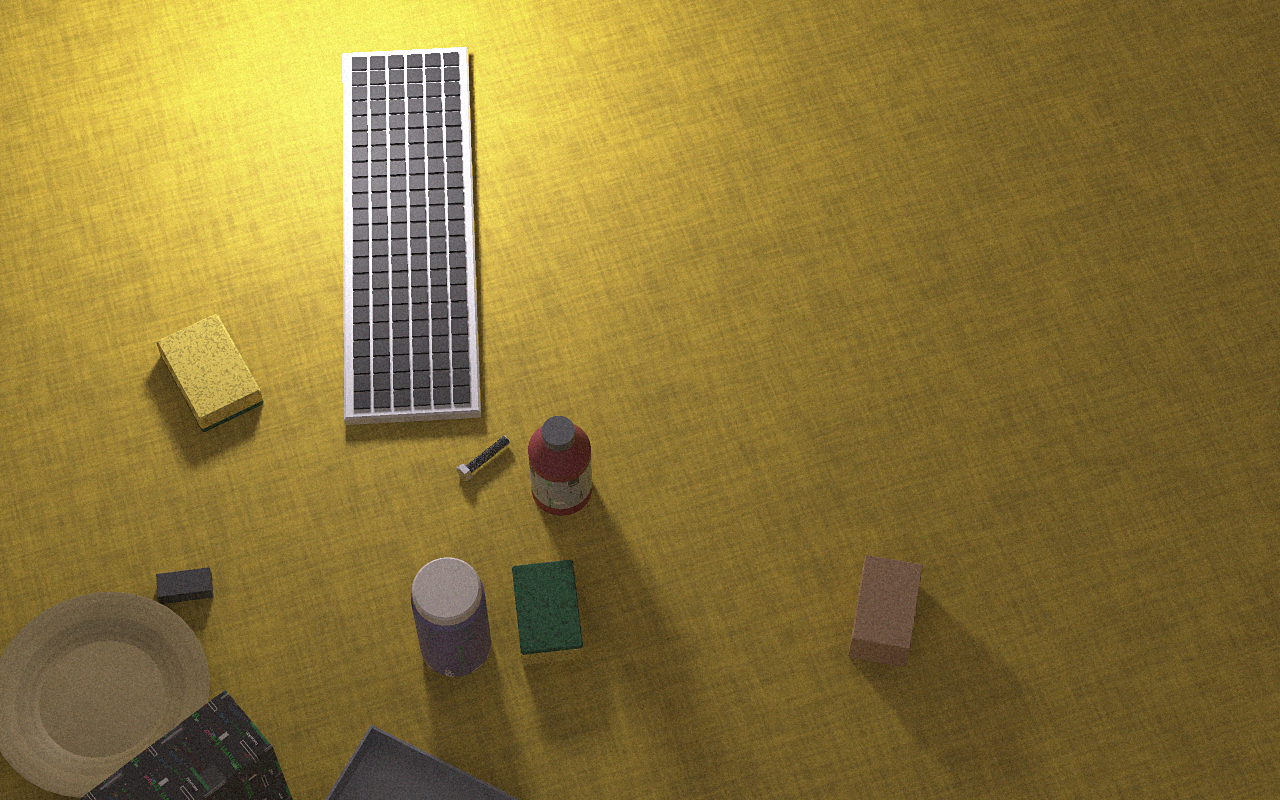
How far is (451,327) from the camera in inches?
90.96

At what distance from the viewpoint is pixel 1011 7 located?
2.520 m

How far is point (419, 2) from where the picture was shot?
2522 mm

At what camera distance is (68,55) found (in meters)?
2.489

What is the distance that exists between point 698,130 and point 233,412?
56.0cm

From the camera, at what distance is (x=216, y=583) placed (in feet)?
7.211

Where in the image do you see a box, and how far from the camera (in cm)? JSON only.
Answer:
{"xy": [885, 611], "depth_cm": 213.7}

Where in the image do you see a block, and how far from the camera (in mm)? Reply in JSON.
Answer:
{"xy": [184, 585], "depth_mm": 2179}

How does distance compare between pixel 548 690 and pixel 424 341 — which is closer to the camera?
pixel 548 690

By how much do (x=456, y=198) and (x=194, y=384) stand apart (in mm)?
325

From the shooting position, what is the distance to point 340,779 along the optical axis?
207.6 cm

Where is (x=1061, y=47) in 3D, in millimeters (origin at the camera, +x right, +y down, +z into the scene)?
(442, -369, 2494)

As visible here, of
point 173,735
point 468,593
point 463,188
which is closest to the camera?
point 173,735

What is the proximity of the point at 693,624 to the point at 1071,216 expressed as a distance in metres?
0.588

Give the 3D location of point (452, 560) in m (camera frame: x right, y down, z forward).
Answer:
(-0.163, 0.139, 2.067)

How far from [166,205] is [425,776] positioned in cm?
67.0

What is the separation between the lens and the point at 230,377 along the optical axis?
227.2cm

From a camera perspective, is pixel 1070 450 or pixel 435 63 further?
pixel 435 63

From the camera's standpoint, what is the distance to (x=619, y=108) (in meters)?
2.456
